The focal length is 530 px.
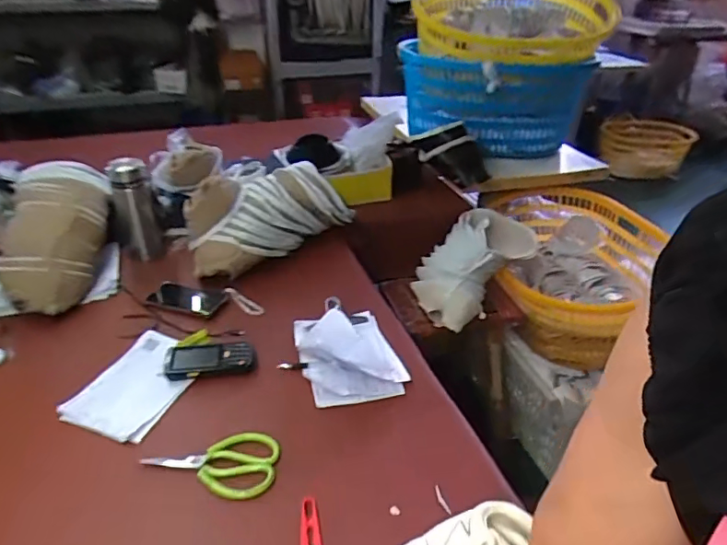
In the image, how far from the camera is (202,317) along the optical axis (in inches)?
39.69

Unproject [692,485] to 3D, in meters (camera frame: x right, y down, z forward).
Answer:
(0.120, 0.078, 0.192)

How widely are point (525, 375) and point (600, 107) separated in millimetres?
1785

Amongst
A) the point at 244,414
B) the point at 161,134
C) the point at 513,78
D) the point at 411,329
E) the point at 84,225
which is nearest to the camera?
the point at 244,414

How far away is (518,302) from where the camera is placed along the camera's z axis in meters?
1.351

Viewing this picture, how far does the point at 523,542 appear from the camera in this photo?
57.4 cm

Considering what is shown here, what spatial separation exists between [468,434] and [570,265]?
0.885 metres

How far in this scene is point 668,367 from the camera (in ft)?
0.653

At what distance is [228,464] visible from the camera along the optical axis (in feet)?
2.424

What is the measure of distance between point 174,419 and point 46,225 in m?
0.494

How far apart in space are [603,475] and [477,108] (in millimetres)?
1315

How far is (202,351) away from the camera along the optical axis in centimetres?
90.7

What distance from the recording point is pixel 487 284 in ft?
4.341

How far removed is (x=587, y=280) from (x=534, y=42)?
2.176 feet

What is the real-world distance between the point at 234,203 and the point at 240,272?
0.490ft

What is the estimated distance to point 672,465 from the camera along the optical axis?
19.7 cm

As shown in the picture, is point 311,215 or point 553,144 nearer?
point 311,215

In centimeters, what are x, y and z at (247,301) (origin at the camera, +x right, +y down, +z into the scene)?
(-22.9, 5.7, 103.7)

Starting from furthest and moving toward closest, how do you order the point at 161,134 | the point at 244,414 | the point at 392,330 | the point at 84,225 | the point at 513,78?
the point at 161,134 → the point at 513,78 → the point at 84,225 → the point at 392,330 → the point at 244,414

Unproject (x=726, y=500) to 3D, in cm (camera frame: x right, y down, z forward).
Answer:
(12.7, 8.0, 18.4)

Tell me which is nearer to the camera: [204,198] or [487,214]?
[204,198]

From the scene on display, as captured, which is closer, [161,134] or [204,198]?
[204,198]

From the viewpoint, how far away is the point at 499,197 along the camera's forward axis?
61.77 inches
